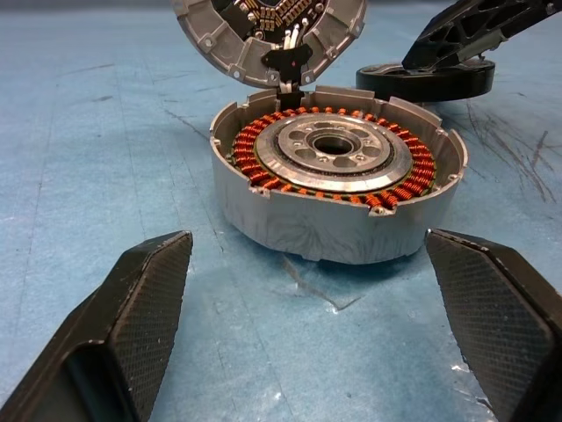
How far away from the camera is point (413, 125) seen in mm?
154

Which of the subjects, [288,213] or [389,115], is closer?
[288,213]

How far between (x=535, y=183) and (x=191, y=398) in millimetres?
182

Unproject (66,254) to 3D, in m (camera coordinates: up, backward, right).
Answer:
(-0.015, -0.123, -0.077)

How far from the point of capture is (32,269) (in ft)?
0.384

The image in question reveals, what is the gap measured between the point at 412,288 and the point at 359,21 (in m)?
0.124

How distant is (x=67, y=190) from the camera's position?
0.495 ft

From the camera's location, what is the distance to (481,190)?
165 millimetres

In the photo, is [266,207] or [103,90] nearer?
[266,207]

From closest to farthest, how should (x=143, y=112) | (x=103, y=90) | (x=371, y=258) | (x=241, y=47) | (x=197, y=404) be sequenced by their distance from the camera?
(x=197, y=404), (x=371, y=258), (x=241, y=47), (x=143, y=112), (x=103, y=90)

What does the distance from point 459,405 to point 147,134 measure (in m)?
0.182

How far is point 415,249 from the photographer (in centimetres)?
11.7

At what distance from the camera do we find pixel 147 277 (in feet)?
0.238

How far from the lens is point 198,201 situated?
148 millimetres

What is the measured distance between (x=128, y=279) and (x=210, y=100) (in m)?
0.179

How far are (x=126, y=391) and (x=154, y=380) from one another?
1.4 centimetres

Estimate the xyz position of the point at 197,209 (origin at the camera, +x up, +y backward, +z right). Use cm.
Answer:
(0.1, -14.4, -3.5)

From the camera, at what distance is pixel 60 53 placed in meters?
0.282

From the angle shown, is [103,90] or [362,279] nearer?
[362,279]

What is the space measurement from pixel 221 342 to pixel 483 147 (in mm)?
181

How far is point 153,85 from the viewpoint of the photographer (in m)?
0.241

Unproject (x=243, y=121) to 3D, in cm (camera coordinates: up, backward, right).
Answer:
(4.0, -15.6, -1.6)

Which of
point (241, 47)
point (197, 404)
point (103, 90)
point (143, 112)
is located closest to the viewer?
point (197, 404)
